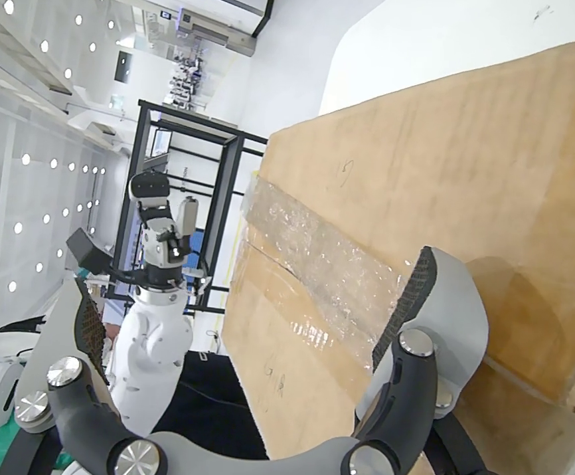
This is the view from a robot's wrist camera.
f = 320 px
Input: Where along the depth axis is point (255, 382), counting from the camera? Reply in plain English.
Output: I'd say 10.0 in.
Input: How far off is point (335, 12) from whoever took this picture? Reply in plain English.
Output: Roughly 93.9 in from the viewpoint.
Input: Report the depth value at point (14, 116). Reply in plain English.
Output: Close to 156.0 in.
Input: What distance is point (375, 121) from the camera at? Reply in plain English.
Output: It's roughly 7.2 in from the lens.
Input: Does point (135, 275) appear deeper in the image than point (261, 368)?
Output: yes
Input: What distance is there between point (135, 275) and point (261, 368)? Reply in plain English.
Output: Best guess: 10.6 in.
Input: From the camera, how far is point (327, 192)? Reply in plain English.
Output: That's 8.5 in.
